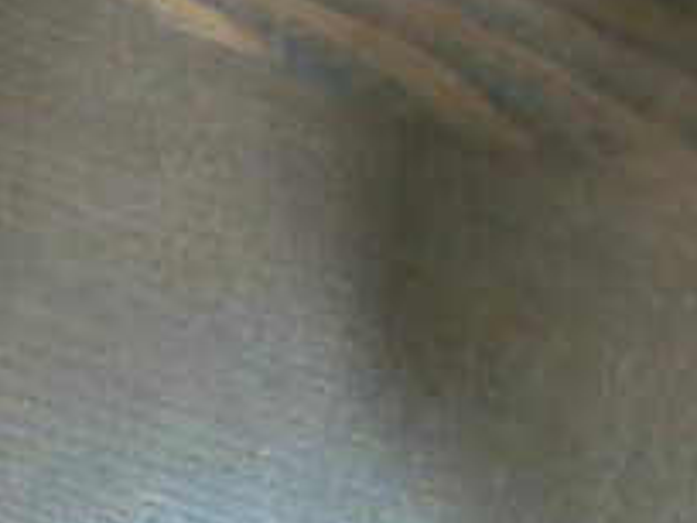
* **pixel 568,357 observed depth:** 24.3 centimeters.
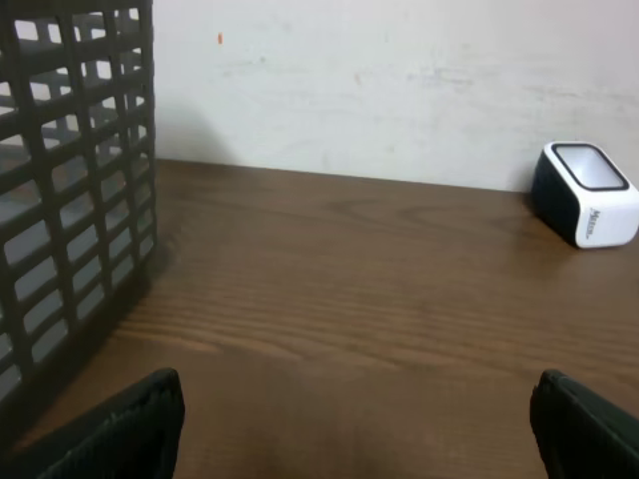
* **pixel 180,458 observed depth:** 25.6 centimeters.
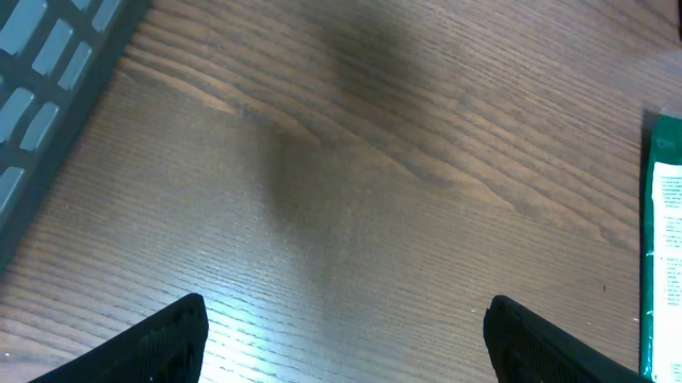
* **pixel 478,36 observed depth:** 28.1 centimeters.
